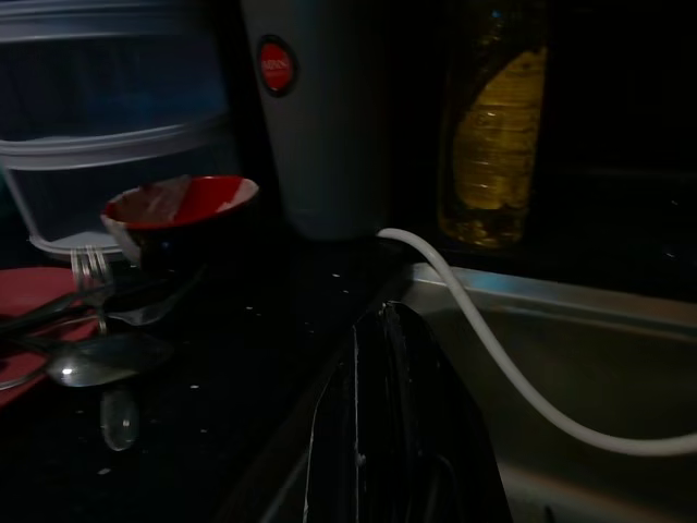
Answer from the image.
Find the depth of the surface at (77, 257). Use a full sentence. In this image, the depth of the surface at (77, 257) is roughly 33.8 cm.
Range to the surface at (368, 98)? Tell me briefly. The depth at the surface at (368, 98) is 37.2 cm.
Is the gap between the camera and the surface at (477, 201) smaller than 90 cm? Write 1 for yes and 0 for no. 1
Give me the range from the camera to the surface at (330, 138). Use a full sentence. The distance from the camera to the surface at (330, 138) is 38.0 cm.
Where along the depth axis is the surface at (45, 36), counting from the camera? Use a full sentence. Relative to the camera, the surface at (45, 36) sits at a depth of 34.4 cm.
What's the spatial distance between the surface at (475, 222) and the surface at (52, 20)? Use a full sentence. As the crow flies, the surface at (475, 222) to the surface at (52, 20) is 38.7 cm.
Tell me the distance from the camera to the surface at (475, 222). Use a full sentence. In this image, the depth of the surface at (475, 222) is roughly 41.0 cm.
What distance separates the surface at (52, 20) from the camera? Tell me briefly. The depth of the surface at (52, 20) is 34.3 cm.
